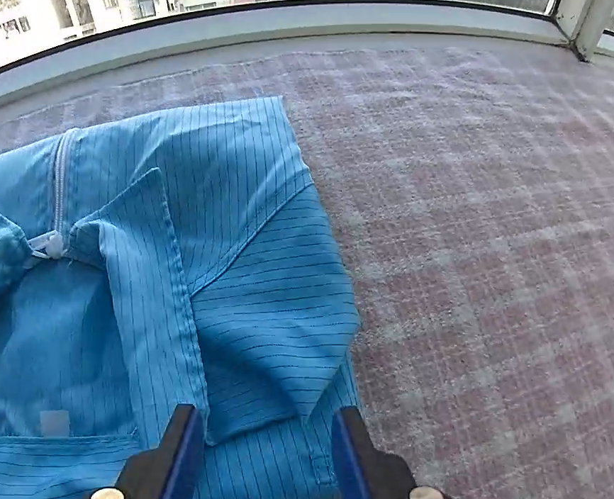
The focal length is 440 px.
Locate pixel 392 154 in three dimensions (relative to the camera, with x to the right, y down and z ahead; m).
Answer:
(0.058, -0.065, 0.291)

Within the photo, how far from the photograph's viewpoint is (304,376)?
17.1 cm

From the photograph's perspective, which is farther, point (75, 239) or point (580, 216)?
point (580, 216)

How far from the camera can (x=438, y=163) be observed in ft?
0.952

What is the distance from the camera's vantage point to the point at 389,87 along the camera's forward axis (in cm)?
33.8

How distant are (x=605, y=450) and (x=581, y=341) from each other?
0.067 metres

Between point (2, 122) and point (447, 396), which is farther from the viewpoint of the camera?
point (2, 122)

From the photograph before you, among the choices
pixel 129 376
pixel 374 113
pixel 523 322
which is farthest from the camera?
pixel 374 113

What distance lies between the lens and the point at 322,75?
0.343 m

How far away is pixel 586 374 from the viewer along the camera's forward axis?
215 millimetres

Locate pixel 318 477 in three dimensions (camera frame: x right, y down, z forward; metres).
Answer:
(0.006, 0.092, 0.161)

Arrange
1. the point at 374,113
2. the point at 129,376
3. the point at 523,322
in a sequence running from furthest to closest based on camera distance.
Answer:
the point at 374,113 → the point at 523,322 → the point at 129,376

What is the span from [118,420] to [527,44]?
549mm

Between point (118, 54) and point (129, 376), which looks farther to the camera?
point (118, 54)

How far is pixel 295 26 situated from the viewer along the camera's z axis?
1.299 ft

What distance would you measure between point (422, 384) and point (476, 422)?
3.5 cm

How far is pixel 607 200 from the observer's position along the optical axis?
29.5 centimetres

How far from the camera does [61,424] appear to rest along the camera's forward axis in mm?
156

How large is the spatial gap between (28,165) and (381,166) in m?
0.220

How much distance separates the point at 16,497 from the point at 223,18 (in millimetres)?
440

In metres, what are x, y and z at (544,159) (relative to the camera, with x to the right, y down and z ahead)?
(0.189, -0.076, 0.308)

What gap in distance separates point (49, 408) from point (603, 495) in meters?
0.291

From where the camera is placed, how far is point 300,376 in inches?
6.73
